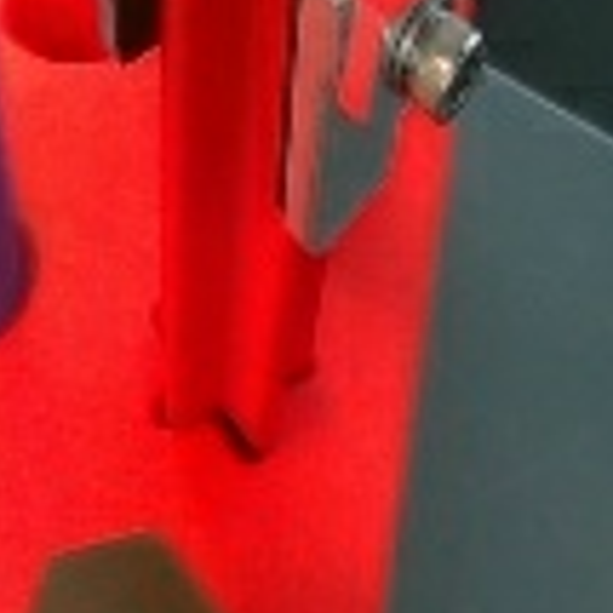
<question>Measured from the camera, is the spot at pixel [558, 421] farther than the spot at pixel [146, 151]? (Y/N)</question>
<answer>Y.</answer>
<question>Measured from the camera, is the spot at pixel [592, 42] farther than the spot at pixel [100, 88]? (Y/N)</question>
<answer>Y.</answer>
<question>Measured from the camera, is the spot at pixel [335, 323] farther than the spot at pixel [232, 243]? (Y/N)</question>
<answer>Y.</answer>
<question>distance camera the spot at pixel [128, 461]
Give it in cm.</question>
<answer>19.1 centimetres.</answer>
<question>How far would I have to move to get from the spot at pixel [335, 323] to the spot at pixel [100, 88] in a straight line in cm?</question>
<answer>8.0 centimetres.</answer>
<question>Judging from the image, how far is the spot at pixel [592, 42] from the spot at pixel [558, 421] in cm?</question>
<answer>10.2 centimetres.</answer>
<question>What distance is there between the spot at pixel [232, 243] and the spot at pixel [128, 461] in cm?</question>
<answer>5.1 centimetres.</answer>
